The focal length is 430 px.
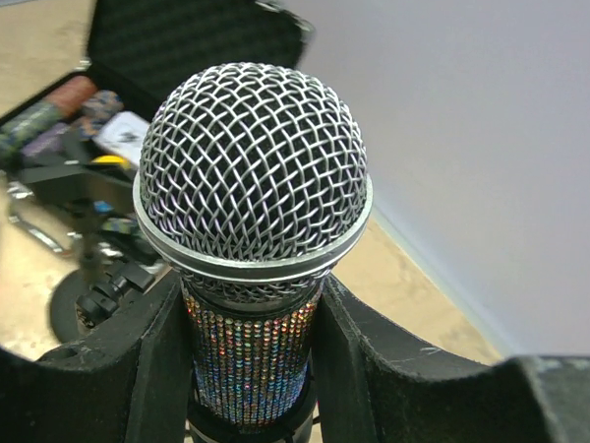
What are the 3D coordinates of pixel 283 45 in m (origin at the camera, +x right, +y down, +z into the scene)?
(-0.015, -0.217, 0.528)

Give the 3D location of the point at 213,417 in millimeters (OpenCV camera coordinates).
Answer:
(-27, 65, 138)

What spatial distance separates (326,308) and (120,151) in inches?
21.34

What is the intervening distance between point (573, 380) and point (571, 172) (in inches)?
21.64

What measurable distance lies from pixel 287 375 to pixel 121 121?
568mm

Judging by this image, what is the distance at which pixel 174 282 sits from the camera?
116mm

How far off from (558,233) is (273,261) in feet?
1.833

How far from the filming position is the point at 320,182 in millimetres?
80

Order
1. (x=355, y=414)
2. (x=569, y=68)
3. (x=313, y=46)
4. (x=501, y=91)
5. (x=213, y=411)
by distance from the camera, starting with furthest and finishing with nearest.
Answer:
(x=313, y=46) > (x=501, y=91) > (x=569, y=68) > (x=213, y=411) > (x=355, y=414)

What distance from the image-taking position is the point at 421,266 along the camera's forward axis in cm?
67.5

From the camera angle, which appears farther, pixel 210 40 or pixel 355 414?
pixel 210 40

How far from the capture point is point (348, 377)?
0.084 metres

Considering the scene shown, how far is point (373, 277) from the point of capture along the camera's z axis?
2.082 feet

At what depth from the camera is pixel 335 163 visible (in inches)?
3.24

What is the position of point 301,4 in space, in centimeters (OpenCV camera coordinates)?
(0.8, -33.0, 64.9)

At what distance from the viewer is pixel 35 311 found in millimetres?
459

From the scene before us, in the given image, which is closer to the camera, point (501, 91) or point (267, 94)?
point (267, 94)

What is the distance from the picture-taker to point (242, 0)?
51.8 cm

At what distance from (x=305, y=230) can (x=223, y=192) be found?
1.7 cm

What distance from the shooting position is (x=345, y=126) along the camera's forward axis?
8.6 centimetres

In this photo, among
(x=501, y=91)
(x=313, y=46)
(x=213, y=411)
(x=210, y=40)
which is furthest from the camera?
(x=313, y=46)

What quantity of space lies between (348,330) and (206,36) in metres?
0.551

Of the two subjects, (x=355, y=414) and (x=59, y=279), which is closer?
(x=355, y=414)
